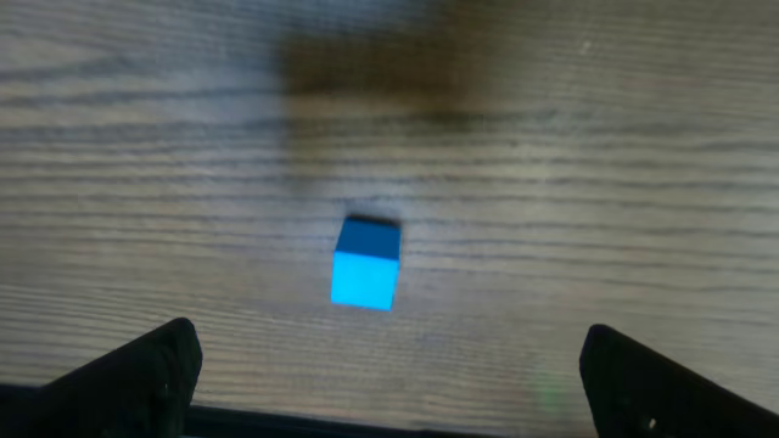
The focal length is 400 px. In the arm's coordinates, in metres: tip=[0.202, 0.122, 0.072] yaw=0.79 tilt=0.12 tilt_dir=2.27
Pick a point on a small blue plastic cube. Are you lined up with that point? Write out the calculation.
Small blue plastic cube: pixel (365, 270)
Going straight down, the gripper lands at: (402, 195)
Gap right in the picture ≈ -0.015 m
Gap up in the picture ≈ -0.023 m
Picture right, in the arm's axes = (cos(yaw), sin(yaw)) = (cos(0.79), sin(0.79)) = (0.704, 0.710)
Picture up, in the arm's axes = (-sin(yaw), cos(yaw)) = (-0.710, 0.704)
Move = gap right · picture right + gap up · picture up = -0.015 · (0.704, 0.710) + (-0.023) · (-0.710, 0.704) = (0.006, -0.027) m
Target = tip + move = (0.202, 0.122) + (0.006, -0.027) = (0.208, 0.095) m
Length of the move = √(0.006² + (-0.027)²) = 0.028 m
Lined up (within 0.02 m)? 0.028 ≥ 0.02, so no
